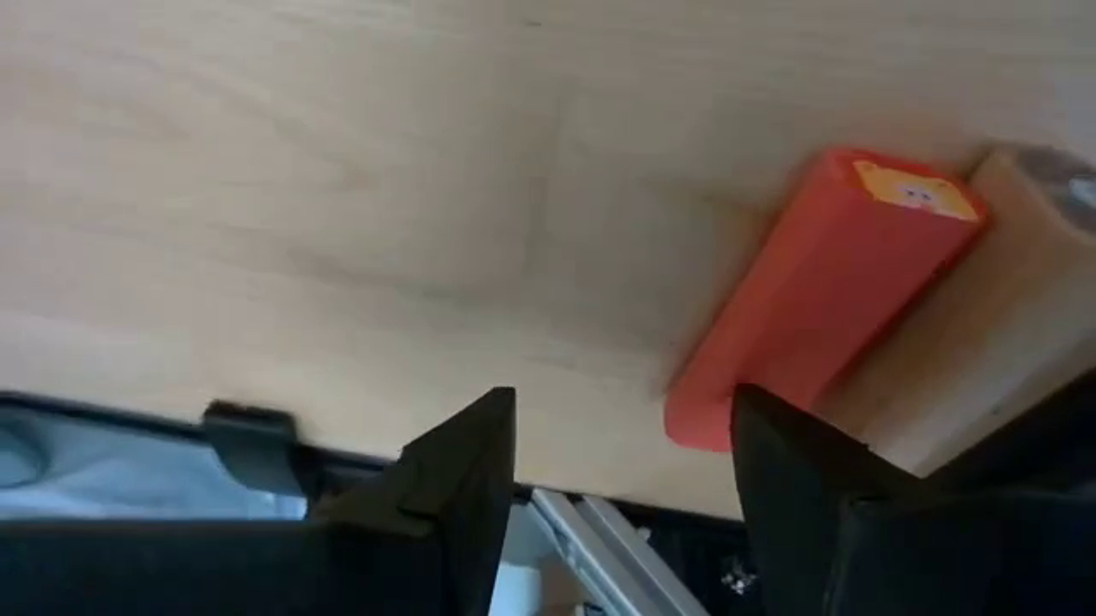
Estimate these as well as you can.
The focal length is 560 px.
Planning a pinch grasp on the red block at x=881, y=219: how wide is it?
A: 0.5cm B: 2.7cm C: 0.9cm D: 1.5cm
B
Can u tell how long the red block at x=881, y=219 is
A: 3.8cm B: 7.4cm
B
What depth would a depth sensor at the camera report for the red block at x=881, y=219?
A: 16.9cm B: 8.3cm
B
